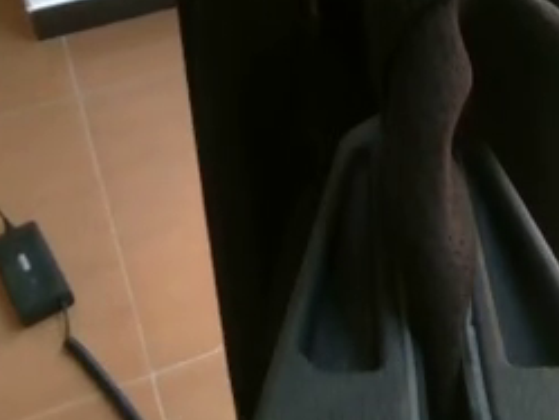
how far is the spot at (165, 55) from the spot at (207, 344) in real life
Roughly is fine.
~0.9 m.

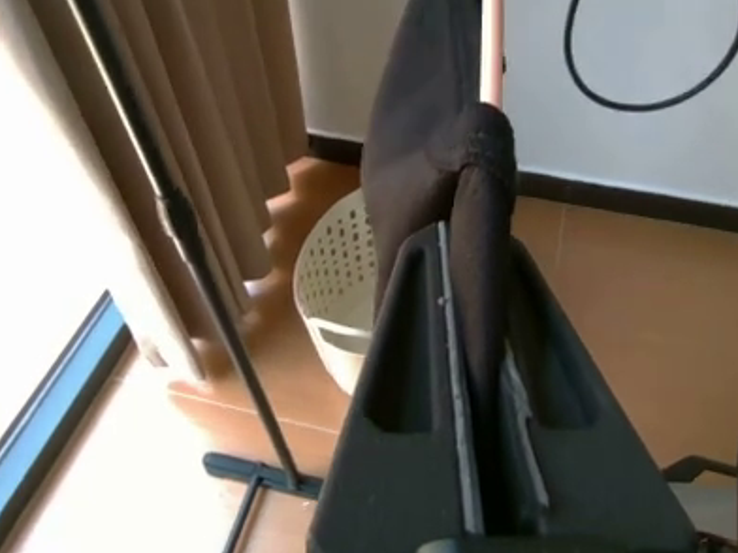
how far is the spot at (78, 444) from the spot at (334, 61) in real life
Roughly is fine.
~1.1 m.

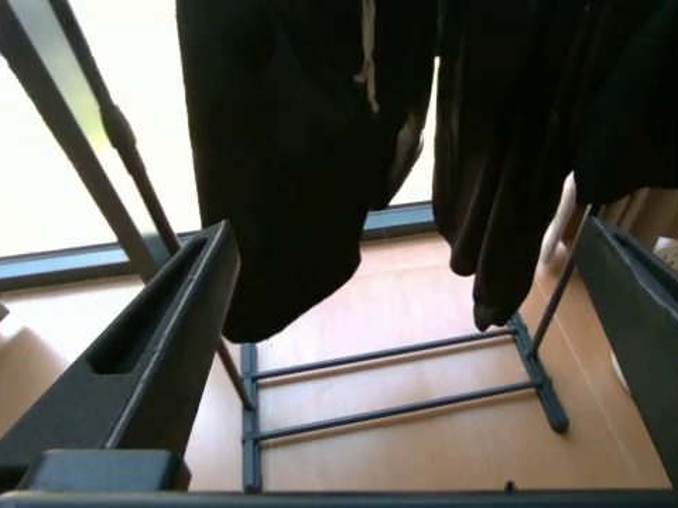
how far is the spot at (483, 435) from the spot at (326, 154) in real life
Roughly is fine.
~0.9 m.

